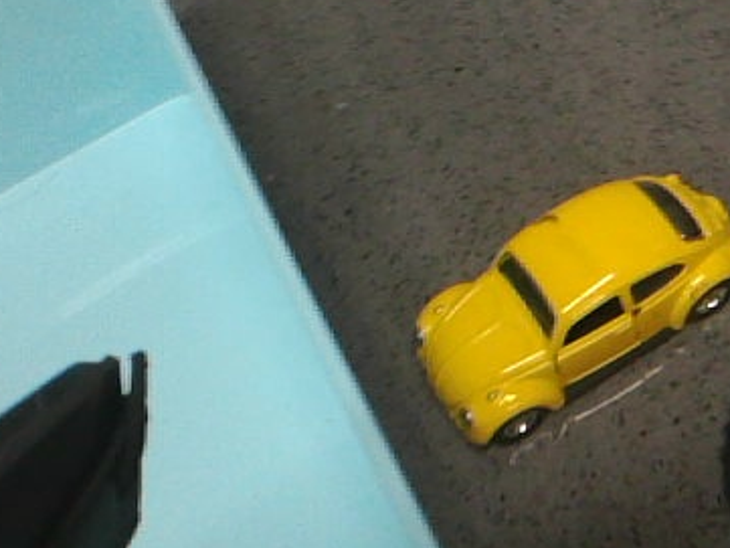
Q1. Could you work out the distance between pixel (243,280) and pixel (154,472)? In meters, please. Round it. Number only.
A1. 0.07

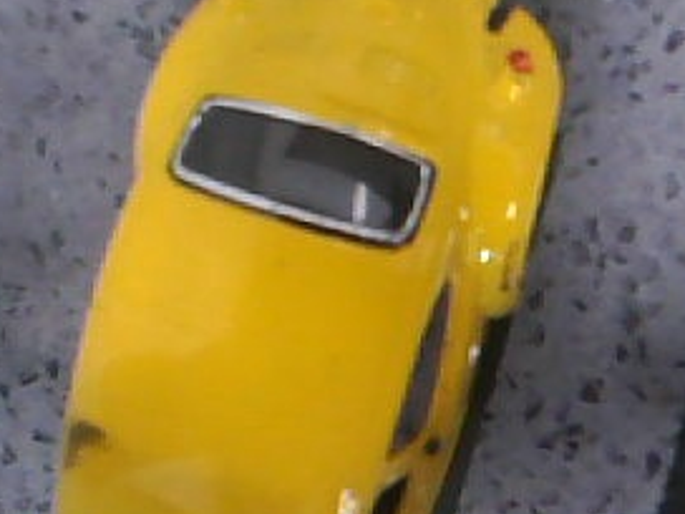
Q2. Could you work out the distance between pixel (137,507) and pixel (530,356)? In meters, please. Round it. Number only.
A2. 0.05

